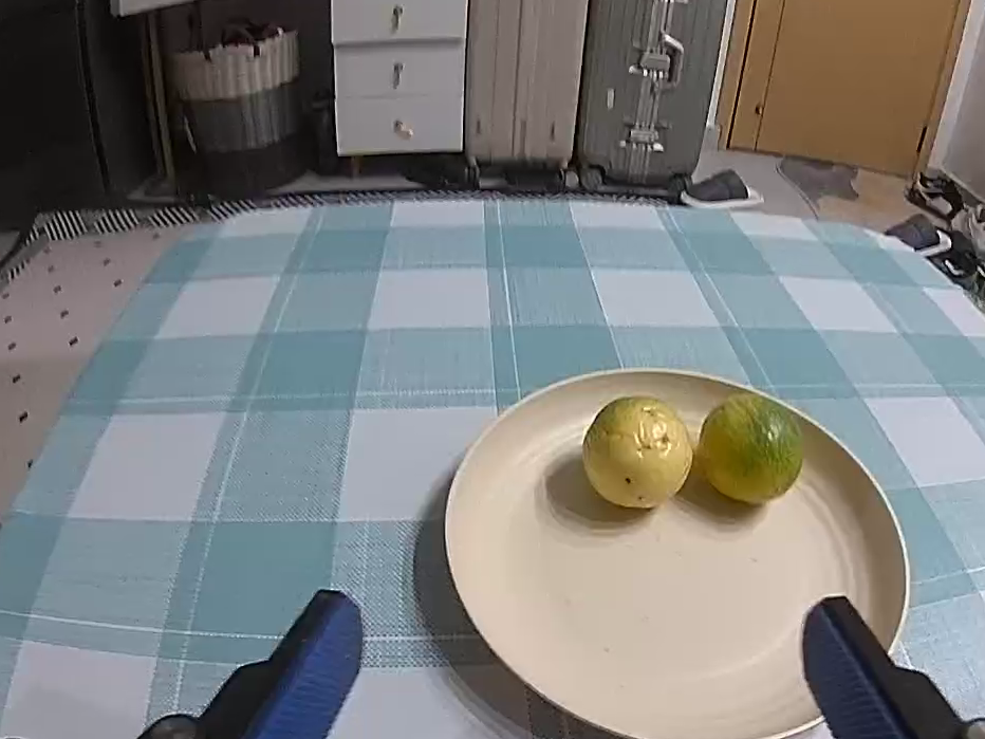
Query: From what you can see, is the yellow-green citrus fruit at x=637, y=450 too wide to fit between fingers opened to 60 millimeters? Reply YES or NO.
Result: NO
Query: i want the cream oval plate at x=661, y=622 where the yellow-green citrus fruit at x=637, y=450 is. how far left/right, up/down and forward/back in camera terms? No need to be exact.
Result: 9 millimeters left, 68 millimeters up, 12 millimeters forward
